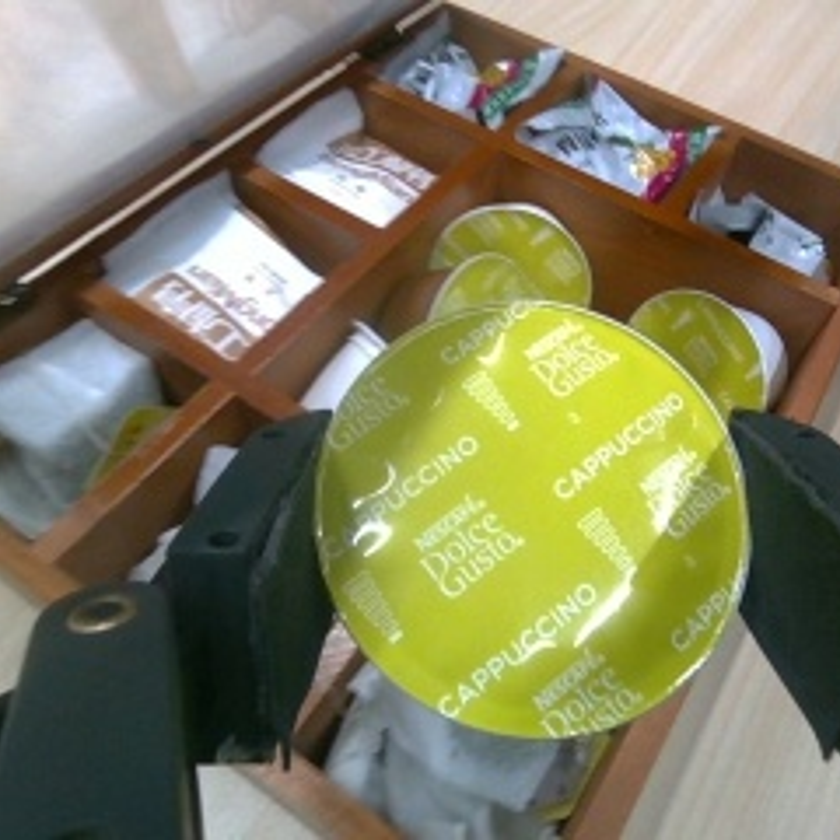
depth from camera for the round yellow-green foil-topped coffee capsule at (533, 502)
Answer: 8 centimeters
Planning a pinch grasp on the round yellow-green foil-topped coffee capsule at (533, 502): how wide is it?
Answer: 5 centimeters
